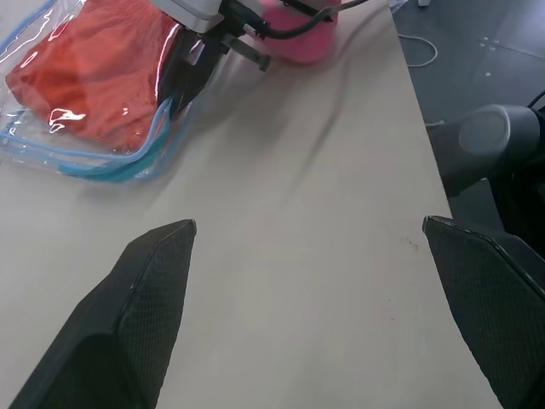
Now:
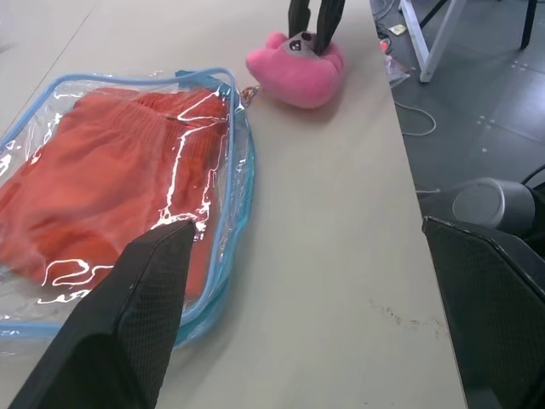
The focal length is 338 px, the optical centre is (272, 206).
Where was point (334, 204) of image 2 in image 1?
[347, 146]
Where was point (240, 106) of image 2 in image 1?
hidden
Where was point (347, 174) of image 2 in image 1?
[357, 116]
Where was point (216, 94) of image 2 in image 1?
hidden
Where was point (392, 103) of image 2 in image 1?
[395, 38]
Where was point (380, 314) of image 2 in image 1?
[398, 243]
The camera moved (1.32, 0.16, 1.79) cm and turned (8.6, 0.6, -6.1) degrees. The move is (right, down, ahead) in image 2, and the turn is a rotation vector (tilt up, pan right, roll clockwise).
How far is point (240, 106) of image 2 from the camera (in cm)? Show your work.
Match in image 1: hidden, so can't triangulate
Estimated depth ~ 30.8 cm
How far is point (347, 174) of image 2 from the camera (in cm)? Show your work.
Match in image 1: (357, 116)
Lens distortion: small
Without the rotation = (357, 116) rotated by (-8.6, -0.6, 6.1) degrees = (357, 178)
Parallax in x = 357 - 347 = 10 px
Pixels from centre = 357 - 272 = 85 px
Depth = (focal length * move right - pixels from centre * move ahead) / parallax = (338 * 1.32 - 85 * 1.79) / 10 = (446.16 - 152.15) / 10 = 294.01 / 10 = 29.4 cm
